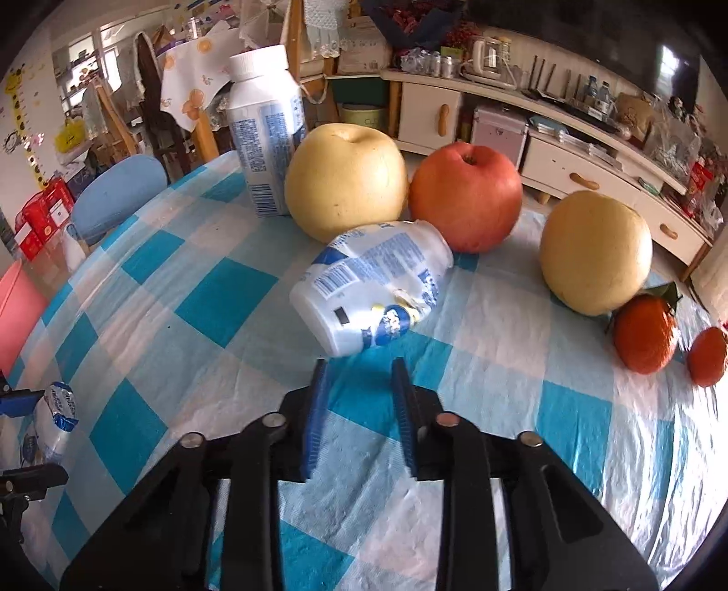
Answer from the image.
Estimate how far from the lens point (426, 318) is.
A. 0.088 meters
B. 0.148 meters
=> B. 0.148 meters
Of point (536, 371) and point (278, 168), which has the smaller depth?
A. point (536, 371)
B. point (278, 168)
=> A. point (536, 371)
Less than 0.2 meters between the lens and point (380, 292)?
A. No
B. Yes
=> B. Yes
